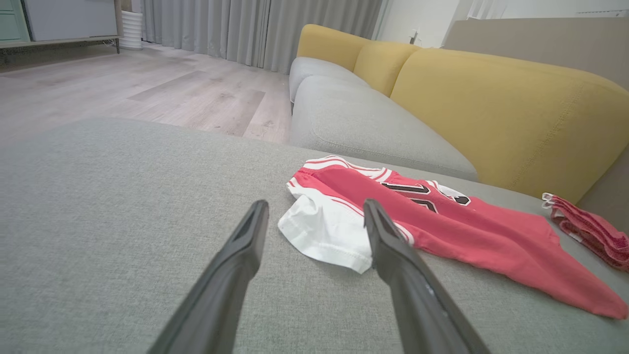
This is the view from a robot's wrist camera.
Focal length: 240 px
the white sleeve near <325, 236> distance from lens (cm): 22.0
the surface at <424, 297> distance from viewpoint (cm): 6.4
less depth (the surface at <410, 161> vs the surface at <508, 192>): surface at <508, 192>
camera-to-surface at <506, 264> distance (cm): 24.5
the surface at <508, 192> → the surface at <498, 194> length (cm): 7.1
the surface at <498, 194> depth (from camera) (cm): 48.1
